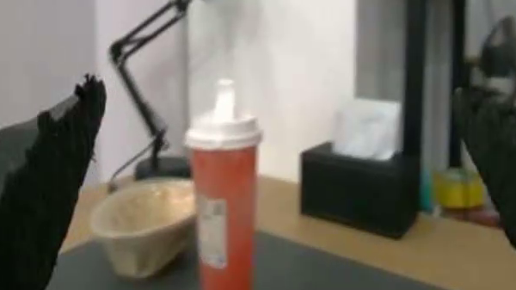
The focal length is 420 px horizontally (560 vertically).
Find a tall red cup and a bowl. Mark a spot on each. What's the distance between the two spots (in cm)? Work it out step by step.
Tall red cup: at (222, 138), depth ≈ 44.8 cm
Bowl: at (153, 206), depth ≈ 71.3 cm
Offset across the image ≈ 17.1 cm
Depth offset = 71.3 - 44.8 = 26.5 cm
Total distance = √(offset across the image² + depth offset²) = √(17.1² + 26.5²) = 31.5 cm
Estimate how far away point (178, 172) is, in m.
1.042
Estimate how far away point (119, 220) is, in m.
0.650
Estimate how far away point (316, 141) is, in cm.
99.2
